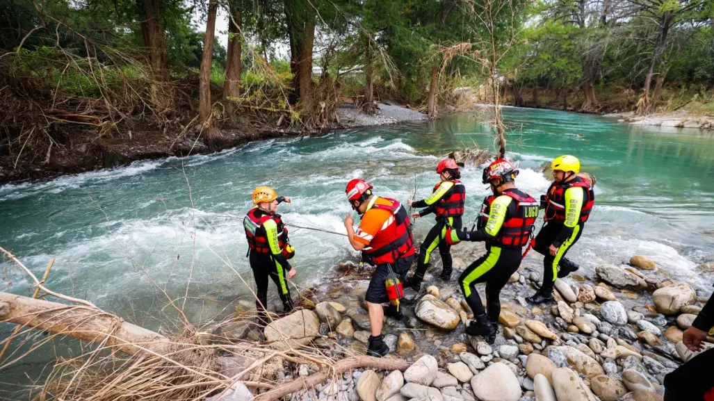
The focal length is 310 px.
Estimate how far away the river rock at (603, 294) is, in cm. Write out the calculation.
Opposite edges: (593, 288), (616, 300)
Physical size ≈ 35.7 cm
Apparent size = sqrt((616 - 593)^2 + (300 - 288)^2) = 26 px
Distance = focal length * physical size / apparent size = 310 * 35.7 / 26 = 425.7 cm
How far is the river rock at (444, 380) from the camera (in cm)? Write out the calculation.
Opposite edges: (435, 378), (458, 384)
Physical size ≈ 22.5 cm
Apparent size = sqrt((458 - 435)^2 + (384 - 378)^2) = 24 px
Distance = focal length * physical size / apparent size = 310 * 22.5 / 24 = 290.6 cm
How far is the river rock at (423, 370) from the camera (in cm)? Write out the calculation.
Opposite edges: (404, 371), (437, 371)
Physical size ≈ 30.7 cm
Apparent size = 437 - 404 = 33 px
Distance = focal length * physical size / apparent size = 310 * 30.7 / 33 = 288.4 cm
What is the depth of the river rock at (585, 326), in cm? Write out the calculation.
Opposite edges: (574, 317), (593, 332)
Physical size ≈ 29.0 cm
Apparent size = sqrt((593 - 574)^2 + (332 - 317)^2) = 24 px
Distance = focal length * physical size / apparent size = 310 * 29.0 / 24 = 374.6 cm
